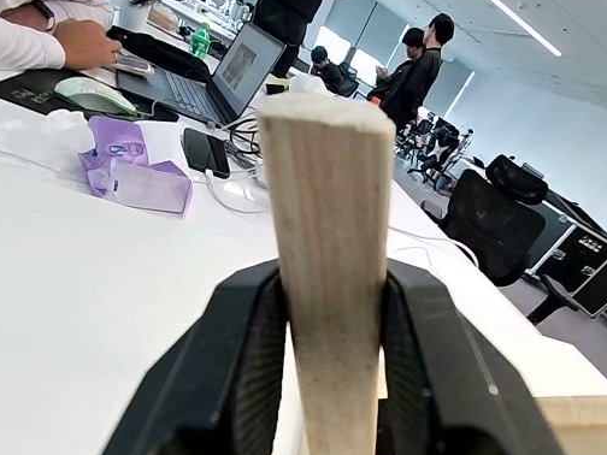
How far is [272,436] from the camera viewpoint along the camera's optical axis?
0.075 m

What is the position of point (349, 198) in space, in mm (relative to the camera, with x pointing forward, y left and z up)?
(71, -9, 6)

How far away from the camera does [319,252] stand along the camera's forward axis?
76 millimetres

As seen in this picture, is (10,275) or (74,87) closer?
(10,275)

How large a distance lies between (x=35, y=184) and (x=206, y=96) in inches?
29.16

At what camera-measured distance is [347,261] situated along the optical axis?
7.7cm

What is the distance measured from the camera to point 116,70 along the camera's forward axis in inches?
37.52

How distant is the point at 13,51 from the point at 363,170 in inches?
30.71

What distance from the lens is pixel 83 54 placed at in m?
0.787

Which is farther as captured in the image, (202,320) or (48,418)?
(48,418)

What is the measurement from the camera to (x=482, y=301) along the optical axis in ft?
2.461

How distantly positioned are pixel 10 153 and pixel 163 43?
91.1 cm

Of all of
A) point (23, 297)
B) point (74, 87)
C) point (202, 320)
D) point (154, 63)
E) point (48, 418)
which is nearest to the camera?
point (202, 320)

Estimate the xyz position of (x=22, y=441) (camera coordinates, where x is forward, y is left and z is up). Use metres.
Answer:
(0.232, 0.175, -0.134)

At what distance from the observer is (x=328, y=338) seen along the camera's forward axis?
86 millimetres

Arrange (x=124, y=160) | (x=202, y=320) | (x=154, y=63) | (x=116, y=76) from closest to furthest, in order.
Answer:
1. (x=202, y=320)
2. (x=124, y=160)
3. (x=116, y=76)
4. (x=154, y=63)

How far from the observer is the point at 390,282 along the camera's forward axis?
0.078 metres

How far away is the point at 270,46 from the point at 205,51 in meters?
0.570

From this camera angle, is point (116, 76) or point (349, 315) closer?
point (349, 315)

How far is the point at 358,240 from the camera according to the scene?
74mm

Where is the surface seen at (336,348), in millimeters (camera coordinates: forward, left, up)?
(87, -8, -30)
